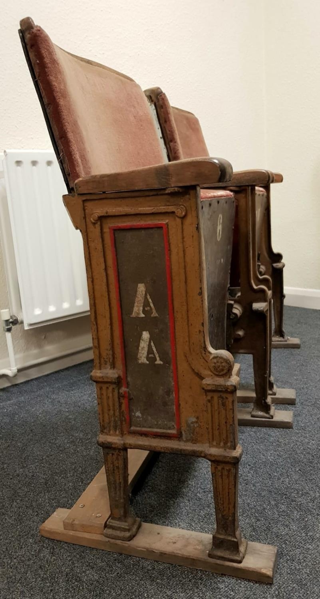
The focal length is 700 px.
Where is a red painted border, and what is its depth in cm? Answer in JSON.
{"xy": [171, 326], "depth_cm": 123.4}
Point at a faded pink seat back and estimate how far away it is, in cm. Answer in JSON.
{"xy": [90, 111], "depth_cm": 137.4}
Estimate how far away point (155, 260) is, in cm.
122.3
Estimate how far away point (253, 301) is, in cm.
177.5
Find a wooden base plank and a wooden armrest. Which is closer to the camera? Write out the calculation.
Wooden base plank: at (171, 548), depth ≈ 130.4 cm
Wooden armrest: at (159, 177), depth ≈ 116.4 cm
Depths: 116.4 < 130.4
Answer: wooden armrest
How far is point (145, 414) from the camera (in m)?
1.29
